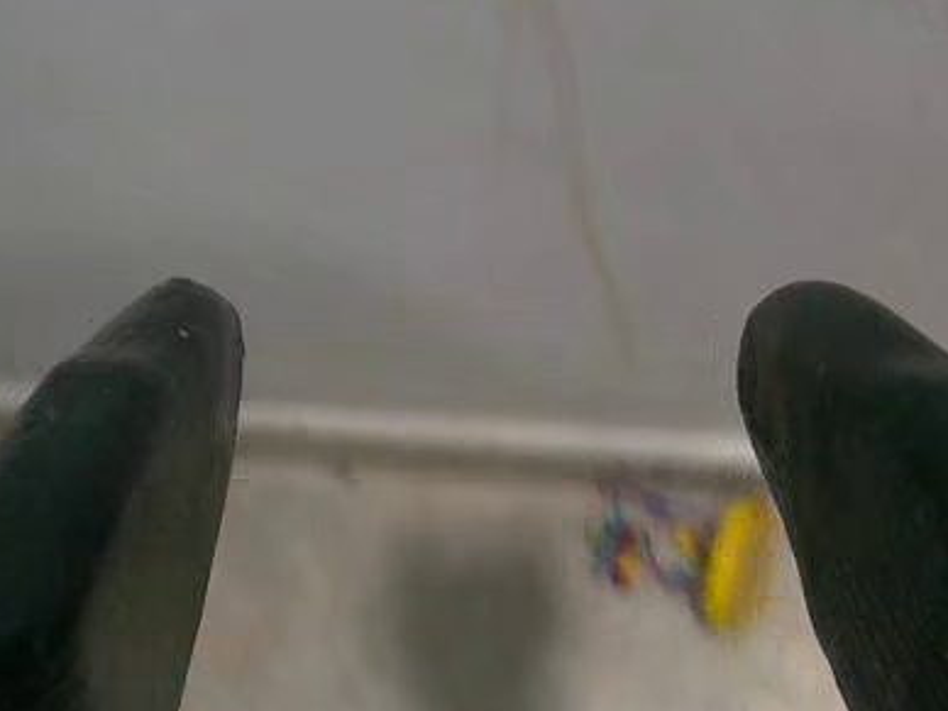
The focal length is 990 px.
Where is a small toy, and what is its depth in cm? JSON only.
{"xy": [729, 582], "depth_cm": 61.4}
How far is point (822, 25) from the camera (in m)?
0.307
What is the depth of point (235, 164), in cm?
43.0
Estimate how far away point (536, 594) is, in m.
0.723
